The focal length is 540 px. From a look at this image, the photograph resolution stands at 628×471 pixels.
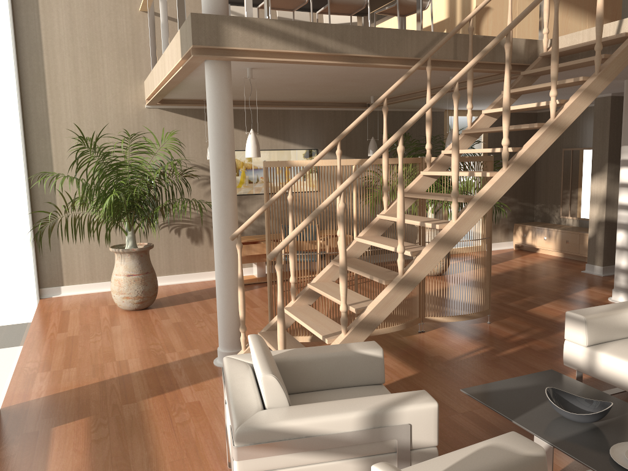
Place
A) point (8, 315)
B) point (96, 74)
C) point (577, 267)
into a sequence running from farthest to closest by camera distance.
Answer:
point (577, 267)
point (96, 74)
point (8, 315)

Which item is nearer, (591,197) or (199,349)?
(199,349)

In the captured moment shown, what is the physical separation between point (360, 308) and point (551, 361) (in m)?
1.86

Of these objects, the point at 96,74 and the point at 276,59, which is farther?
the point at 96,74

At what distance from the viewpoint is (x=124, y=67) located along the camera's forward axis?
6940mm

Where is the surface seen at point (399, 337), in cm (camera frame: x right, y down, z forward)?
(79, 94, 502)

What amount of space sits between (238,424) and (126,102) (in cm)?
578

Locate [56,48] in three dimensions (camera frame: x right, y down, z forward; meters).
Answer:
(-3.13, -2.28, 6.63)

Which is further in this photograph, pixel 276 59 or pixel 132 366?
pixel 132 366

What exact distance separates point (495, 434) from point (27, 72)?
253 inches

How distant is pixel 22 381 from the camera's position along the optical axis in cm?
421

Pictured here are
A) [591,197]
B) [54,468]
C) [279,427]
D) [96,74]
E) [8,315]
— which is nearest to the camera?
[279,427]

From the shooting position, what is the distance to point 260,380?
2356mm

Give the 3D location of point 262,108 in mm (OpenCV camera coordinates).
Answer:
(-731, -1786, 7671)

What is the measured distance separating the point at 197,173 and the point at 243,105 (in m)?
1.13

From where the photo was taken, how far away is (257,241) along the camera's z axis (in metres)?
7.45

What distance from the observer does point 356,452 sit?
2.31 m

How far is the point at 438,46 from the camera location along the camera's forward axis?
14.8 ft

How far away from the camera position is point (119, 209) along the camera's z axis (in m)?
5.92

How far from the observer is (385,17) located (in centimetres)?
771

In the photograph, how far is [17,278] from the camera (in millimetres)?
5142

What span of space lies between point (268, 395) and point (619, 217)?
5101 millimetres

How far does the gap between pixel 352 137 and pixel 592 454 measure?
20.9 feet
